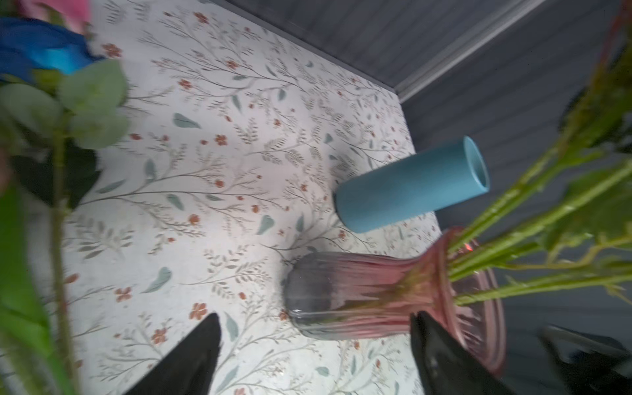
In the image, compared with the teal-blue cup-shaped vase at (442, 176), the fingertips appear lower.
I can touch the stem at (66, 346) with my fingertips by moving 19.7 centimetres to the left, 8.9 centimetres down and 4.4 centimetres forward.
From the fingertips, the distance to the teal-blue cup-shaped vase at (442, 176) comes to 24.4 centimetres.
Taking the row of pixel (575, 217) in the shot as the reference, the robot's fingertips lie below it.
